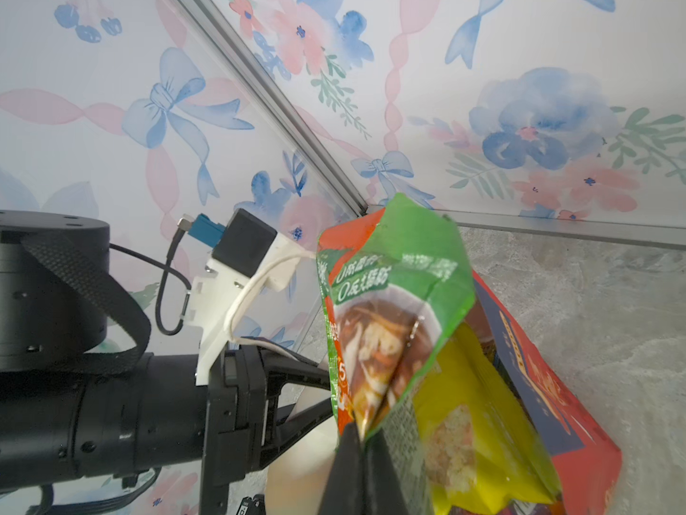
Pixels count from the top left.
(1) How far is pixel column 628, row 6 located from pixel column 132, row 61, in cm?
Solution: Approximately 56.0 cm.
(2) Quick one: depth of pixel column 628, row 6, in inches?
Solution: Roughly 9.7 in from the viewpoint.
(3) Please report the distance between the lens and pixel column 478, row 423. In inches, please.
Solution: Estimated at 6.4 in.
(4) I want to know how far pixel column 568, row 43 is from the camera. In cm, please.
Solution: 28.7 cm, roughly.
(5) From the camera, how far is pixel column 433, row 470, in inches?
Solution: 6.4 in or so.
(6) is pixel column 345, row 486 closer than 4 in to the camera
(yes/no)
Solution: yes
